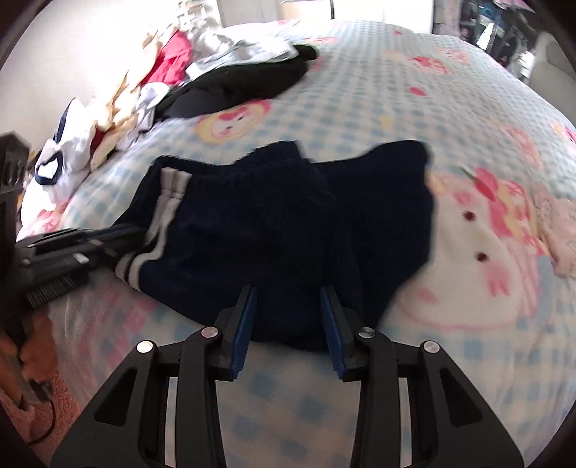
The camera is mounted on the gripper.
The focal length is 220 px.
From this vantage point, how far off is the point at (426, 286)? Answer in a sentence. From where the picture was taken, the point at (426, 286) is about 99 mm away.
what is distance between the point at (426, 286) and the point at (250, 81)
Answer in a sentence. The distance of the point at (426, 286) from the point at (250, 81) is about 335 mm.
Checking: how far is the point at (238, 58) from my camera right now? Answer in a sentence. Measured from the camera, the point at (238, 58) is 279 mm away.
